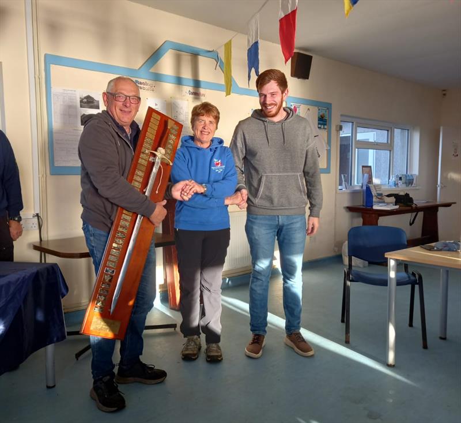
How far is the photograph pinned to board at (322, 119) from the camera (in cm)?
493.0
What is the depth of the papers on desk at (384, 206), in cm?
511.3
